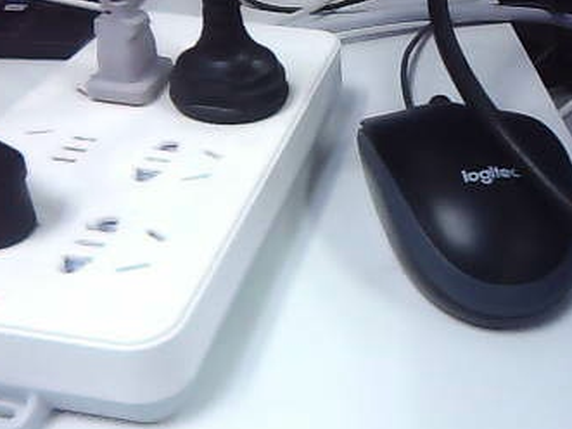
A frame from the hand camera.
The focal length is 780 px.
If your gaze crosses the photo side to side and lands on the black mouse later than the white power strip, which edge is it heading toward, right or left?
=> Right
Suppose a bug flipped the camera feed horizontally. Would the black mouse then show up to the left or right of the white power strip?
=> Left
